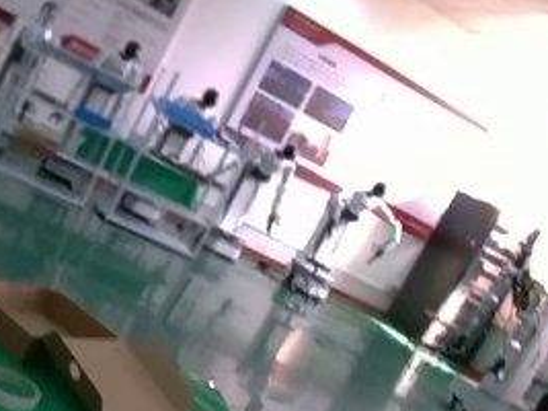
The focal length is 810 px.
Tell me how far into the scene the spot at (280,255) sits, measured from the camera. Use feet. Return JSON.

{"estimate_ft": 26.7}

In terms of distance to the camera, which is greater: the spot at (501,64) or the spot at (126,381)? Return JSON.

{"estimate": "spot at (501,64)"}

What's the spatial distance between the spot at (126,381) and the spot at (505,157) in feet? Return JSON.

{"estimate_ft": 26.3}

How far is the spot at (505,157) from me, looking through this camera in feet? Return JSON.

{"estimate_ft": 28.8}

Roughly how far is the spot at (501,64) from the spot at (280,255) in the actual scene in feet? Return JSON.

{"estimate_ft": 10.3}

